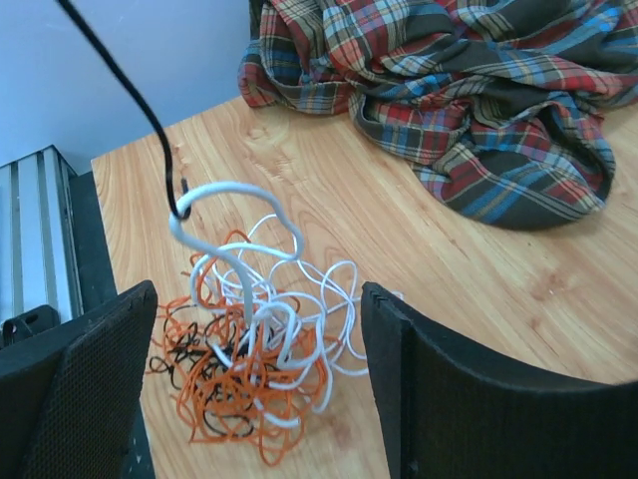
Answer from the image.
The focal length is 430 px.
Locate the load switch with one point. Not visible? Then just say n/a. n/a
Work out which of the plaid shirt at pixel (x=476, y=90) and the spot at pixel (x=277, y=117) is closer to the camera. Not visible? Then just say n/a. The plaid shirt at pixel (x=476, y=90)
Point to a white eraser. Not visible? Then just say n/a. n/a
How far off is the desk at pixel (x=476, y=289) from whoever took this picture (centimetres)? Not visible? Then just say n/a. 30.5 cm
I want to know how far the spot at pixel (x=150, y=46) is from the camera. (Unit: centimetres) 41.4 cm
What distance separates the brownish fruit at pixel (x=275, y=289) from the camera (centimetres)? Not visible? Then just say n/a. n/a
